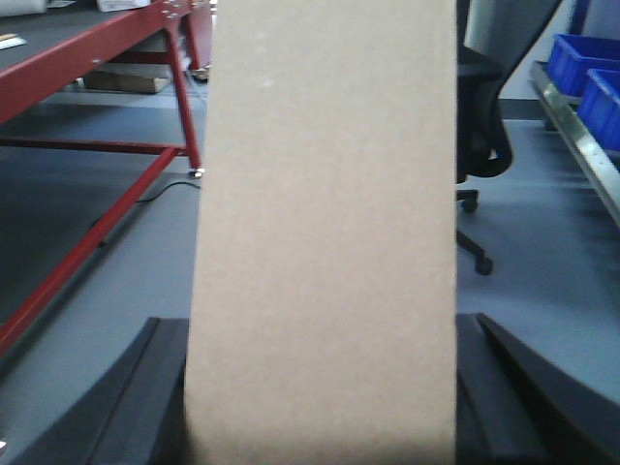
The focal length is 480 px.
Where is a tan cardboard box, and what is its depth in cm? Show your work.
Position in the image: (325, 233)
Opposite edges: (200, 232), (453, 232)
Size in pixels = 453 - 200 = 253 px
Real size ≈ 4.2 cm
Depth = focal length × real size / size in pixels = 480 × 4.2 / 253 = 8.0 cm
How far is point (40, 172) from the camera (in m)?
2.258
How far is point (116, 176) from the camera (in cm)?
220.9
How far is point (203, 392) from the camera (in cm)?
7.8
